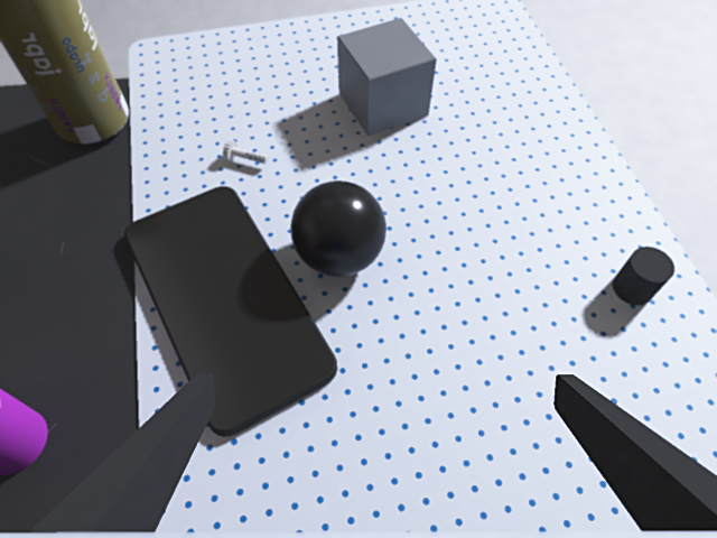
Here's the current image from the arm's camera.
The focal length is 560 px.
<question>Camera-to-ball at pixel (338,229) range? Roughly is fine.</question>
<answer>302 mm</answer>
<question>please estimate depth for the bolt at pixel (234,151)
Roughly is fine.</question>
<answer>388 mm</answer>
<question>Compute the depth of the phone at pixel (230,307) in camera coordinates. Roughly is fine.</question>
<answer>325 mm</answer>
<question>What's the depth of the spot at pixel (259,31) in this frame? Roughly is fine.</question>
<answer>474 mm</answer>
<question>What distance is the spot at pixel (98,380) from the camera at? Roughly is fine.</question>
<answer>312 mm</answer>
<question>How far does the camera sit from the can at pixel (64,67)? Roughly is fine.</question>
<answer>348 mm</answer>
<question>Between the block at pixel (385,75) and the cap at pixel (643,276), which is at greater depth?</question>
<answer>the block</answer>
